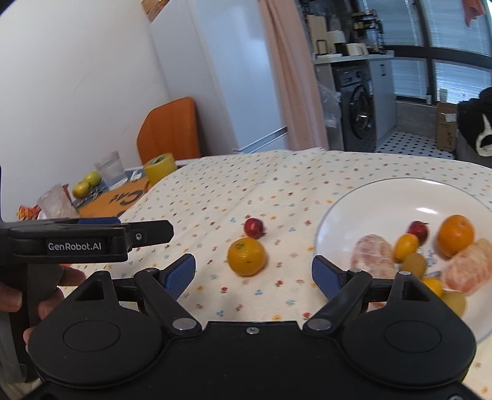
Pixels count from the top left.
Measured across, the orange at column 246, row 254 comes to 3.8 centimetres.
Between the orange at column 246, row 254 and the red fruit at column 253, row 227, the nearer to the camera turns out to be the orange.
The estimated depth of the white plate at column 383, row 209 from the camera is 22.0 centimetres.
